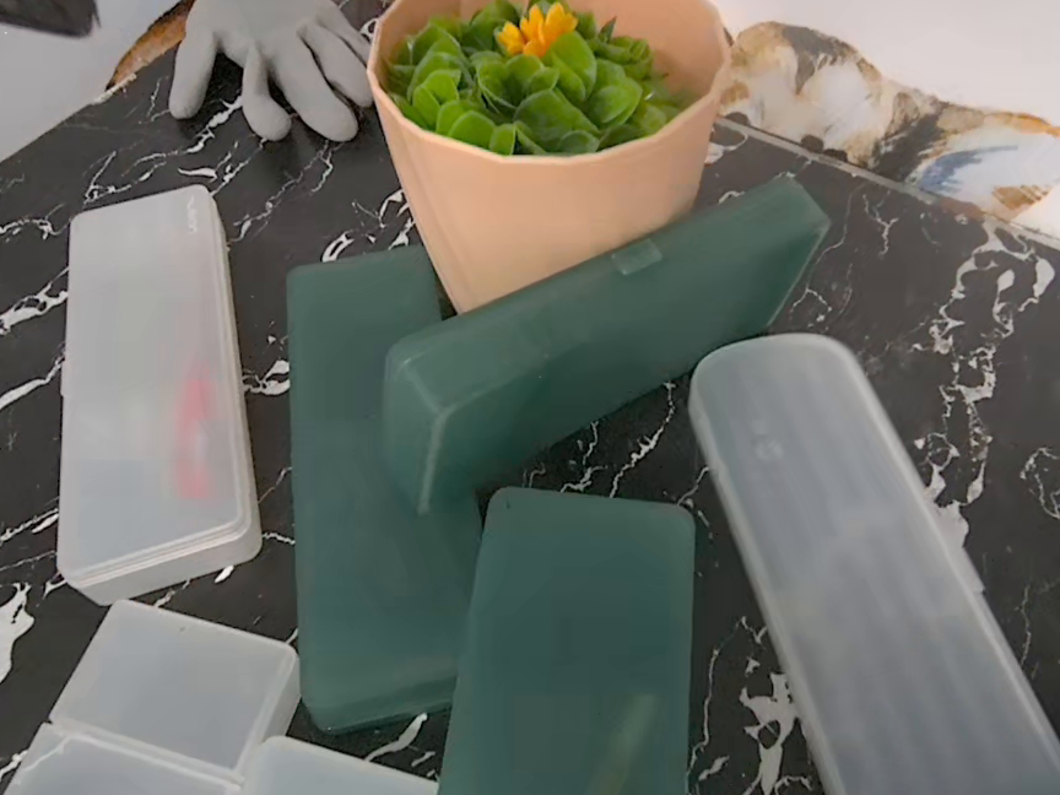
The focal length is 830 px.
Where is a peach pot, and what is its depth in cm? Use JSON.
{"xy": [512, 214], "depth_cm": 29.6}
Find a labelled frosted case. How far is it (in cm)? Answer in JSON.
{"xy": [929, 730], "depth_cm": 27.5}
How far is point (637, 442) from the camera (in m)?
0.351
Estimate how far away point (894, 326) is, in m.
0.387
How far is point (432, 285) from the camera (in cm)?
36.9
